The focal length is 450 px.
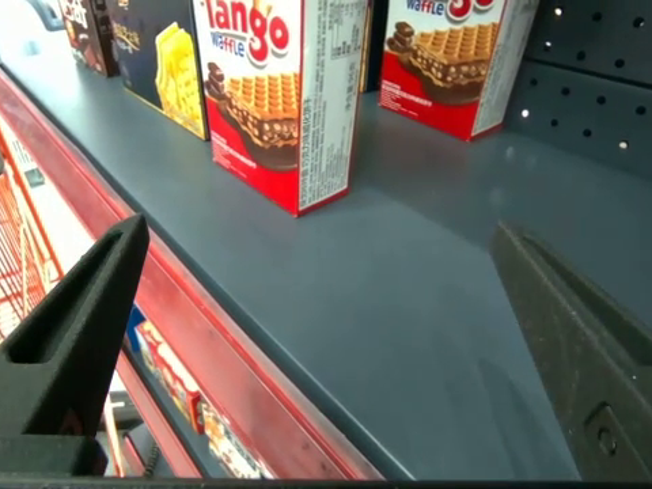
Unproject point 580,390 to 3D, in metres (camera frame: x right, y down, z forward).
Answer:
(0.050, 0.029, 0.092)

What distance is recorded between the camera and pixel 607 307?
94mm

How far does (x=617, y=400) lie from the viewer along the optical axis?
8.1 cm

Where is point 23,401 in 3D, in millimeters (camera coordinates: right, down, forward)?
(-46, 24, 64)

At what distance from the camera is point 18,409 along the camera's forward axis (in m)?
0.063

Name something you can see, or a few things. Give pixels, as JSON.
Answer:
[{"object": "shelf board", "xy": [428, 313]}, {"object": "wafer box", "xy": [279, 95]}]

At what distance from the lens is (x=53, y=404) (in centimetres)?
6.8

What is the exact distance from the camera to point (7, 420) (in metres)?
0.061

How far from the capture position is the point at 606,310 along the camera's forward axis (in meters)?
0.094

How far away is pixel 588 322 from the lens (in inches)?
3.60

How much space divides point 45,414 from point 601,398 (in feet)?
0.315

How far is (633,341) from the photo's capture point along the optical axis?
0.291 ft
